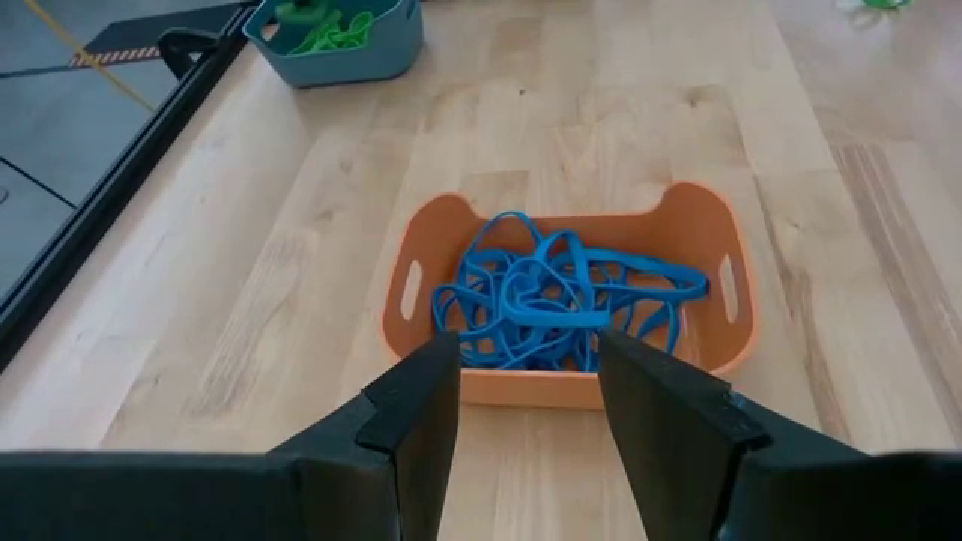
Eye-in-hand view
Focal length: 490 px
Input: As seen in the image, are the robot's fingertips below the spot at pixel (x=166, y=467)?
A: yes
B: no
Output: B
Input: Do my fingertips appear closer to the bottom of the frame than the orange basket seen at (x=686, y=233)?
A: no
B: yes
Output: B
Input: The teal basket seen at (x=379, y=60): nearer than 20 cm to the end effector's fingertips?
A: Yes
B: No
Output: B
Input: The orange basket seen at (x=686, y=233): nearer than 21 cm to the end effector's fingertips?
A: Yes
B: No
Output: A
